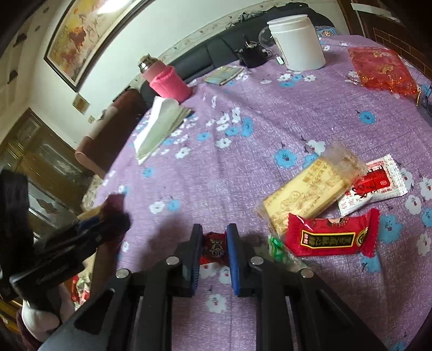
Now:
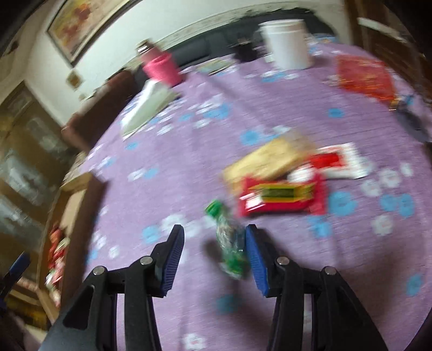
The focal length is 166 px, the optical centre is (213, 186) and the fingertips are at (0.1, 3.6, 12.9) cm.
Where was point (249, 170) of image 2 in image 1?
[294, 203]
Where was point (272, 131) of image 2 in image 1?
[308, 147]
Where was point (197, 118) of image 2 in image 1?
[218, 137]
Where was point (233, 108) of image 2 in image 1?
[257, 123]
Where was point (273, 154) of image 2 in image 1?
[319, 180]
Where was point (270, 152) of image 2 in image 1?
[316, 178]
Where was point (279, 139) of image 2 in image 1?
[322, 160]
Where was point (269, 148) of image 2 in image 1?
[314, 172]
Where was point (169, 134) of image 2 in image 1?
[189, 157]
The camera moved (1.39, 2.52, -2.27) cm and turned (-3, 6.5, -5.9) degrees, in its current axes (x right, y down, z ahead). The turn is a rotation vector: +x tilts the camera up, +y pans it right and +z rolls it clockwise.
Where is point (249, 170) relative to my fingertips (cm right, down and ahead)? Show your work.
Match in image 1: (294, 203)
Lens distortion: small
Corrected for the turn = (294, 203) rotated by (3, -6.5, 5.9) degrees = (270, 201)
Parallax in y = 201 − 170 = 31 px
Pixels from centre = 201 − 186 = 15 px
Depth = (focal length × move down − pixels from centre × move ahead) ÷ parallax = (166 × 2.52 − 15 × (-2.27)) ÷ 31 = (418.32 − (-34.05)) ÷ 31 = 452.37 ÷ 31 = 14.6 cm
Right of the camera = (x − centre x) × depth ÷ focal length = (249 − 213) × 14.6 ÷ 166 = 3.2 cm
Down from the camera = (y − centre y) × depth ÷ focal length = (170 − 186) × 14.6 ÷ 166 = -1.4 cm
From the fingertips = (right, down, depth) − fingertips = (3.2, -1.4, 14.6) − (0.1, 3.6, 12.9) = (3.1, -5.0, 1.7) cm
Is that point where the fingertips would close? no
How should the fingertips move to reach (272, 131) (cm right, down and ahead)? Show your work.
Match in image 1: (308, 147)
Lens distortion: too large to triangulate
Depth by eye ≈ 16.0 cm
Right of the camera ≈ 6.3 cm
Down from the camera ≈ -5.7 cm
From the fingertips = (right, down, depth) − fingertips = (6.3, -5.7, 16.0) − (0.1, 3.6, 12.9) = (6.2, -9.3, 3.1) cm
Is that point where the fingertips would close? no
